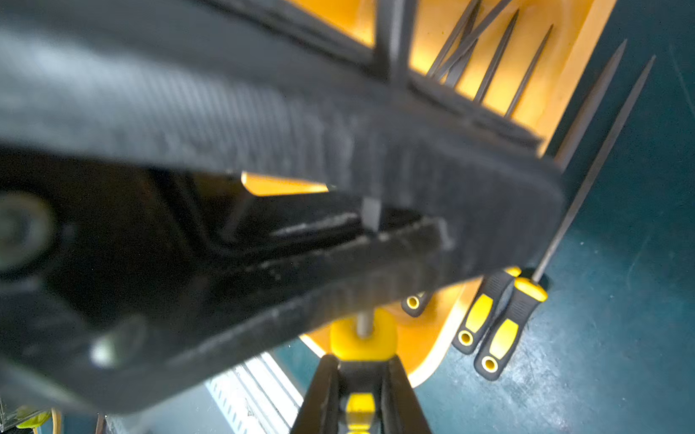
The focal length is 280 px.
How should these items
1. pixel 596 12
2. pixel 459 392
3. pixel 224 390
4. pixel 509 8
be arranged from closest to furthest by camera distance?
1. pixel 596 12
2. pixel 509 8
3. pixel 459 392
4. pixel 224 390

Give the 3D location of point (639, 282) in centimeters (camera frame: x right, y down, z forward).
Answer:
(14.5, 3.1, 14.2)

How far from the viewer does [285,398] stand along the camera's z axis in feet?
0.897

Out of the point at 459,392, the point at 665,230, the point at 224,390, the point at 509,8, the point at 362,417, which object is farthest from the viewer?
the point at 224,390

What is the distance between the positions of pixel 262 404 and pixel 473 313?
239 millimetres

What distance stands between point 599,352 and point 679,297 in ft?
0.138

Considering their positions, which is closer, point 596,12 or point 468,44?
point 596,12

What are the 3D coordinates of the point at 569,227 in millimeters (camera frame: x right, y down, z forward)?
(121, 6, 155)

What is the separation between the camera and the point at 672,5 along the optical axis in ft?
0.434

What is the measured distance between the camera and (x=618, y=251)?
5.71 inches

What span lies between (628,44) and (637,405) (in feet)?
0.552

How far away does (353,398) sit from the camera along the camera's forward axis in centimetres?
7.7

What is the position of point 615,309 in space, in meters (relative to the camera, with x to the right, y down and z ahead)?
(0.138, 0.045, 0.147)

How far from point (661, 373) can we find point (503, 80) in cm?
16.2

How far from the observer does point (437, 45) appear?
0.627 feet

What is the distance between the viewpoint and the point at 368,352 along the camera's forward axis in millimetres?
74

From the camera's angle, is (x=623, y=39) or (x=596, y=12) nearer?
(x=596, y=12)

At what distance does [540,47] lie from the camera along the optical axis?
160 millimetres

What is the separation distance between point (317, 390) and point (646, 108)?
188mm

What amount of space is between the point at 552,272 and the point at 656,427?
0.080 m

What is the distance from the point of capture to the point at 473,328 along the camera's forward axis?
172 millimetres

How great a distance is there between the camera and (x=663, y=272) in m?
0.137

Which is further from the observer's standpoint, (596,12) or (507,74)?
(507,74)
